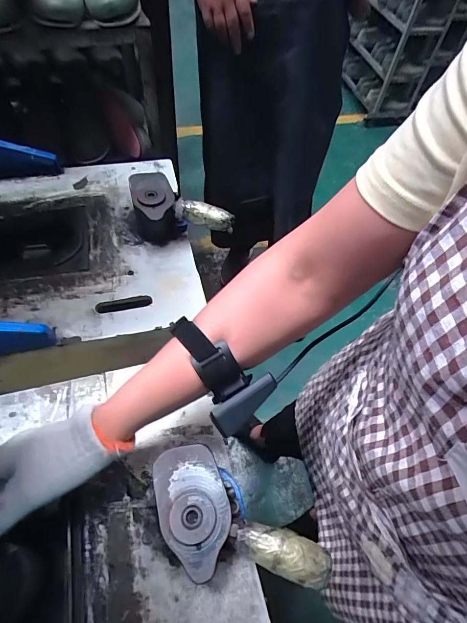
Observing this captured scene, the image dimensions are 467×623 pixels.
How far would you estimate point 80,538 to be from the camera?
1.241ft

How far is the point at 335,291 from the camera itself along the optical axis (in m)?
0.321

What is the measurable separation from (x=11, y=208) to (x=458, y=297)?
0.695m

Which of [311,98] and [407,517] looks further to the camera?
[311,98]

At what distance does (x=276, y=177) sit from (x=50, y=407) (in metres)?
0.908

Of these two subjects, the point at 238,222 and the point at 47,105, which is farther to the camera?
the point at 238,222

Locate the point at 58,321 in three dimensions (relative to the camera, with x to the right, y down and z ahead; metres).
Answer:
(-0.246, 0.013, 0.519)

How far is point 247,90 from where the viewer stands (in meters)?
0.826

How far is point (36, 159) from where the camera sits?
2.192 feet

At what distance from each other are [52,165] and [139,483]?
58.7cm

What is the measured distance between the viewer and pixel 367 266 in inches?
11.82

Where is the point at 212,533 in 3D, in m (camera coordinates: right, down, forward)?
(-0.019, 0.199, 0.329)

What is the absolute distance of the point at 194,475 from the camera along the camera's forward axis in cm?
35.5

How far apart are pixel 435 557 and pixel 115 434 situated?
269 mm

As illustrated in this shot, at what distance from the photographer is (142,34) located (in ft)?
2.136

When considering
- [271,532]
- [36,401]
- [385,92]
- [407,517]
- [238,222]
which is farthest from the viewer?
[385,92]

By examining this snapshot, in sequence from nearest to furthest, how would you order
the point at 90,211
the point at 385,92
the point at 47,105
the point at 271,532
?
the point at 271,532, the point at 90,211, the point at 47,105, the point at 385,92

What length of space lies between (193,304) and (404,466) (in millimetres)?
363

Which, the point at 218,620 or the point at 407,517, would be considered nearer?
the point at 407,517

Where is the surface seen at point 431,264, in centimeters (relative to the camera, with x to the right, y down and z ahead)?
(12.2, -2.9, 22.6)

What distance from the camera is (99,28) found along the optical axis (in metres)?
0.605

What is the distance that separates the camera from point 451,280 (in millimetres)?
206

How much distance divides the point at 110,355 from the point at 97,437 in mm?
263
